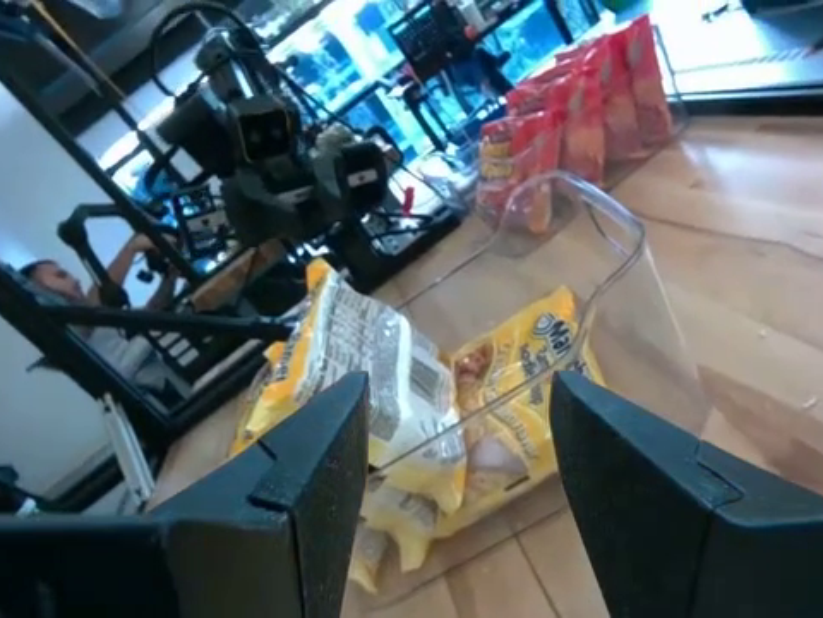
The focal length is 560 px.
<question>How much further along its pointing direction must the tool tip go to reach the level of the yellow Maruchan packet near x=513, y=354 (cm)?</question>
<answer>23.4cm</answer>
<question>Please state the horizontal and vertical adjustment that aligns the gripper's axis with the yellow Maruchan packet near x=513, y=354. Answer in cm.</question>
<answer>5.2cm right, then 10.0cm down</answer>
